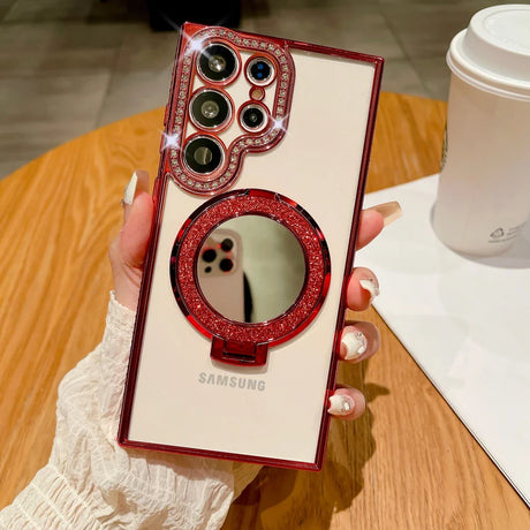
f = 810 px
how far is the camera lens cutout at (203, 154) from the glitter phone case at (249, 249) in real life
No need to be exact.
4 centimetres
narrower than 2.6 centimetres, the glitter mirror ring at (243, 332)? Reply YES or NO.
NO
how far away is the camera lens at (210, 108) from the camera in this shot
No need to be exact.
32 centimetres
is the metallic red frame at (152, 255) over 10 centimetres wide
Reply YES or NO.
NO
